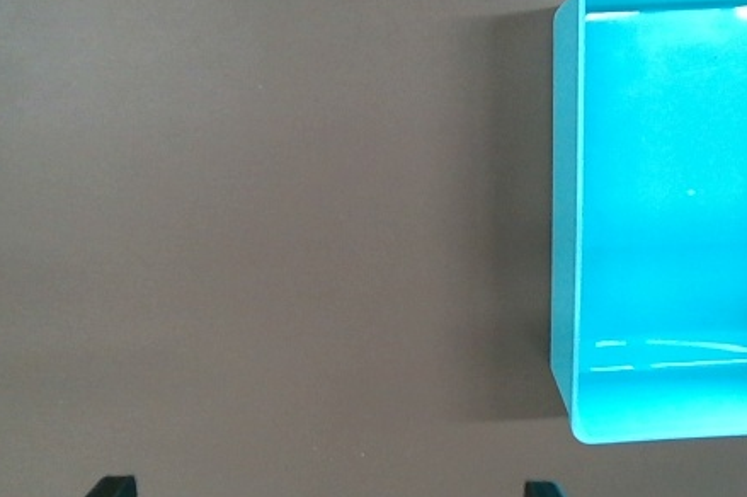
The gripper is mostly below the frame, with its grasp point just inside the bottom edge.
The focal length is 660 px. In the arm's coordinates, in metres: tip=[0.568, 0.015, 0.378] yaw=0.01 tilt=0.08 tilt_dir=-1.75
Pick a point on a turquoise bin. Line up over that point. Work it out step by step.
Turquoise bin: pixel (567, 218)
Spot straight below the gripper: (369, 239)
Gap right in the picture ≈ 0.144 m
Gap up in the picture ≈ 0.024 m
Picture right, in the arm's axes = (cos(yaw), sin(yaw)) = (cos(0.01), sin(0.01)) = (1.000, 0.010)
Picture up, in the arm's axes = (-sin(yaw), cos(yaw)) = (-0.010, 1.000)
Move = gap right · picture right + gap up · picture up = 0.144 · (1.000, 0.010) + 0.024 · (-0.010, 1.000) = (0.144, 0.025) m
New position = tip + move = (0.568, 0.015) + (0.144, 0.025) = (0.712, 0.040) m
Length of the move = √(0.144² + 0.025²) = 0.146 m
Lined up before moving (within 0.02 m)? 0.146 ≥ 0.02, so no
